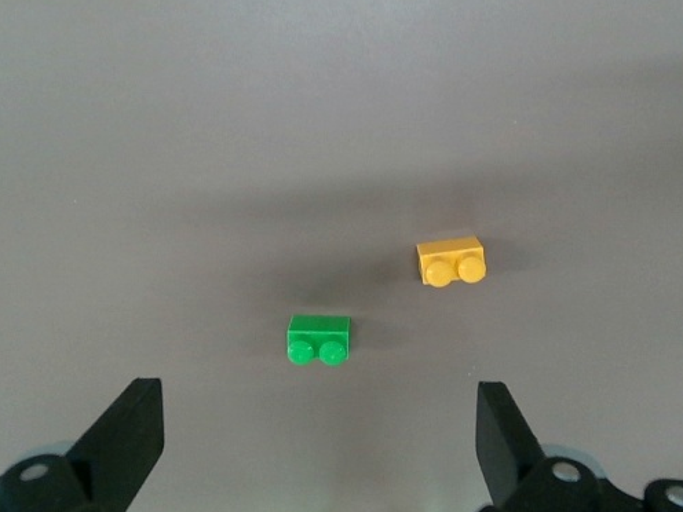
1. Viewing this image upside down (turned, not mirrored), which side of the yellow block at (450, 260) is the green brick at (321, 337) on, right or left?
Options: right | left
right
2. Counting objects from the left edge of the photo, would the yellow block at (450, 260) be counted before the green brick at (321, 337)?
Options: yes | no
no
